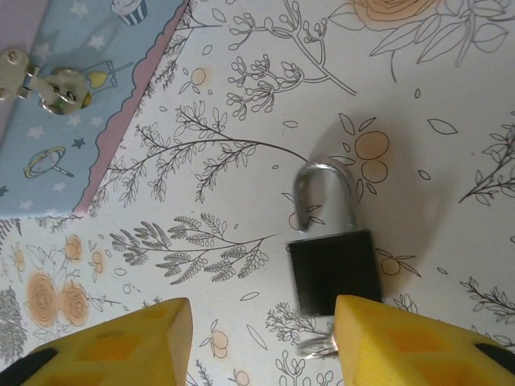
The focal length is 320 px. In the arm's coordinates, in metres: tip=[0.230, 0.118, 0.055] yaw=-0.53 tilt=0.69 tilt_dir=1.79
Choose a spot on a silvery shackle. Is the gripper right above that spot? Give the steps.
Silvery shackle: pixel (323, 191)
Where the gripper would land: (299, 290)
Offset right in the image ≈ 0.006 m
Offset up in the image ≈ 0.037 m
Image right, in the arm's axes = (cos(yaw), sin(yaw)) = (cos(-0.53), sin(-0.53)) = (0.863, -0.506)
Image up, in the arm's axes = (-sin(yaw), cos(yaw)) = (0.506, 0.863)
Move = offset right × image right + offset up × image up = 0.006 × (0.863, -0.506) + 0.037 × (0.506, 0.863) = (0.024, 0.029) m
Target = tip + move = (0.230, 0.118) + (0.024, 0.029) = (0.254, 0.147) m
Length of the move = √(0.024² + 0.029²) = 0.038 m
Lined up (within 0.02 m)? 0.038 ≥ 0.02, so no
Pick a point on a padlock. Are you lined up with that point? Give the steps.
Padlock: pixel (334, 269)
Where the gripper would land: (299, 290)
Offset right in the image ≈ 0.014 m
Offset up in the image ≈ 0.008 m
Image right, in the arm's axes = (cos(yaw), sin(yaw)) = (cos(-0.53), sin(-0.53)) = (0.863, -0.506)
Image up, in the arm's axes = (-sin(yaw), cos(yaw)) = (0.506, 0.863)
Move = offset right × image right + offset up × image up = 0.014 × (0.863, -0.506) + 0.008 × (0.506, 0.863) = (0.016, 0.000) m
Target = tip + move = (0.230, 0.118) + (0.016, 0.000) = (0.246, 0.118) m
Length of the move = √(0.016² + 0.000²) = 0.016 m
Lined up (within 0.02 m)? 0.016 < 0.02, so yes
